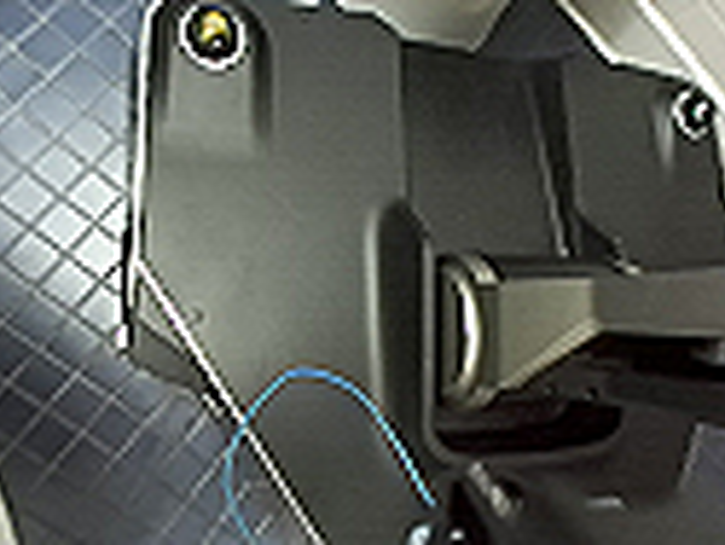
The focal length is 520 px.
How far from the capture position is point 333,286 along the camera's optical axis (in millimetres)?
439

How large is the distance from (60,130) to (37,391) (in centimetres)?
32.5

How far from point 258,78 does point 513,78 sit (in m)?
0.304

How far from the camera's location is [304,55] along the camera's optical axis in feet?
1.571

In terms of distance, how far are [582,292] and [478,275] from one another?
3.78 inches

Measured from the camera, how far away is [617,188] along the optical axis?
555 millimetres

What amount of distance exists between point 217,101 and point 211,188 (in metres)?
0.078

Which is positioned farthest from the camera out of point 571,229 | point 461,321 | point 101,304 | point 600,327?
point 101,304

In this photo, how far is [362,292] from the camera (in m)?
0.444

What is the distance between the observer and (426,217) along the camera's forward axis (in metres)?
0.515

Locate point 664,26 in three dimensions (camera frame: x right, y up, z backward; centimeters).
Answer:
(49.2, 40.2, -84.4)

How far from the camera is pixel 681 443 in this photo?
0.512 m

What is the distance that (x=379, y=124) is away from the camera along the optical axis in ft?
1.608

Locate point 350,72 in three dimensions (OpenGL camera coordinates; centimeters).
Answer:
(-1.0, 18.8, -49.2)

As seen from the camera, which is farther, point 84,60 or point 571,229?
point 84,60

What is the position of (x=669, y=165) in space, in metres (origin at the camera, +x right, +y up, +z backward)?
(0.349, 0.122, -0.584)

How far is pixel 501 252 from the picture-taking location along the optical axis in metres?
0.523

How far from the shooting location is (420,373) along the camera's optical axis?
1.375ft

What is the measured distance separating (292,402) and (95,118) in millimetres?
491

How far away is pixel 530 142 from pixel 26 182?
604 mm

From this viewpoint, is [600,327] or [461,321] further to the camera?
[461,321]

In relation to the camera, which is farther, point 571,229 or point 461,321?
point 571,229

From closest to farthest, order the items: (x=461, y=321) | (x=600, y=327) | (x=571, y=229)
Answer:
(x=600, y=327) → (x=461, y=321) → (x=571, y=229)
